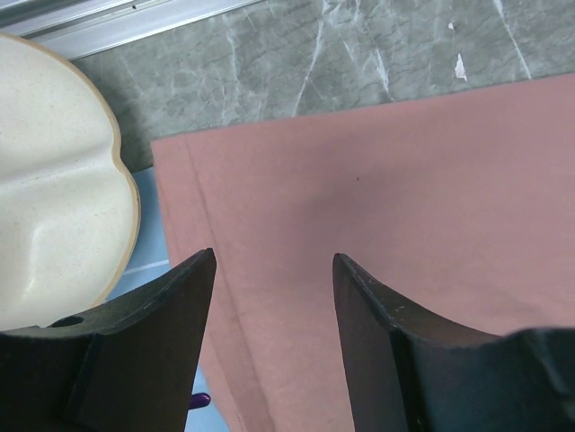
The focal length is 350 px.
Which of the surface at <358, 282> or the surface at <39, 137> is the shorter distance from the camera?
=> the surface at <358, 282>
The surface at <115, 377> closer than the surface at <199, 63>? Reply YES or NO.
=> YES
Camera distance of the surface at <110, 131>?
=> 23.3cm
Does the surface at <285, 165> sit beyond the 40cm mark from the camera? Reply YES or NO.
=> NO
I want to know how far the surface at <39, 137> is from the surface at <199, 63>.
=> 13.0cm
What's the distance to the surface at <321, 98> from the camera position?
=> 26.6cm
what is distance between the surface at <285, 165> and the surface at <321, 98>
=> 5.7cm
